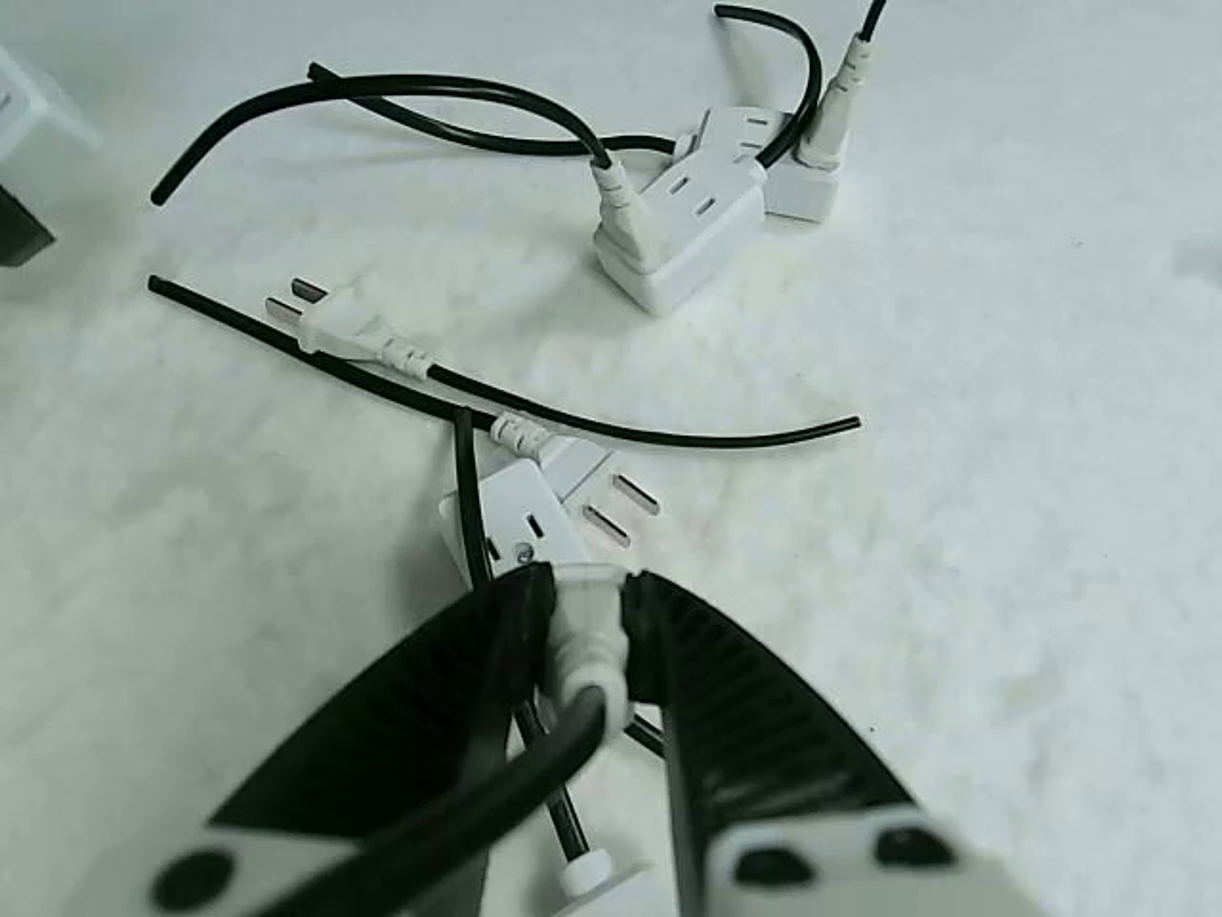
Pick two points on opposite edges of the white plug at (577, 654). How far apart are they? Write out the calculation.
Actual size: about 1.2 cm
Edge pixels: (546, 655), (626, 653)
Size in pixels = sqrt((626 - 546)^2 + (655 - 653)^2) = 80 px
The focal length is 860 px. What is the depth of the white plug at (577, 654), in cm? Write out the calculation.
Depth = focal length * actual size / size in pixels = 860 * 1.2 / 80 = 12.9 cm
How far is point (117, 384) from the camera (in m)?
0.258
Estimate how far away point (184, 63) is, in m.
0.326
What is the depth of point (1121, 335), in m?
0.266
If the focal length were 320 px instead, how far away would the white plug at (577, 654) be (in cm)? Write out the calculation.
Depth = focal length * actual size / size in pixels = 320 * 1.2 / 80 = 4.8 cm
